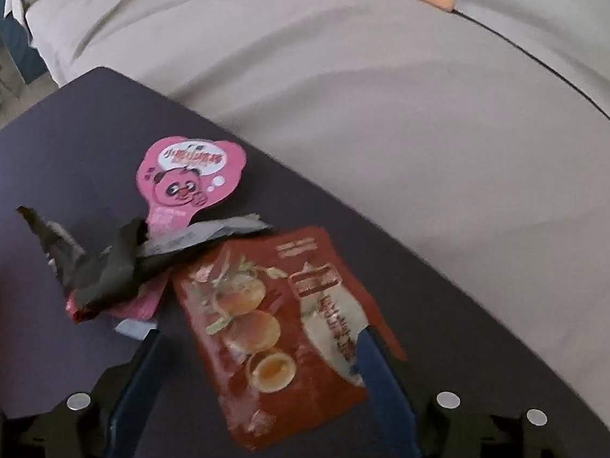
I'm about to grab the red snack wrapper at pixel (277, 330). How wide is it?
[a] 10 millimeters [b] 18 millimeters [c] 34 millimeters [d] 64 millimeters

d

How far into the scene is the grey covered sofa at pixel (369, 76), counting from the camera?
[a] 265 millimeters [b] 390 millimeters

a

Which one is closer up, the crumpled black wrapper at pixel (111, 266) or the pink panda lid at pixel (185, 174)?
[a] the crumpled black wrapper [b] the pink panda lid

a

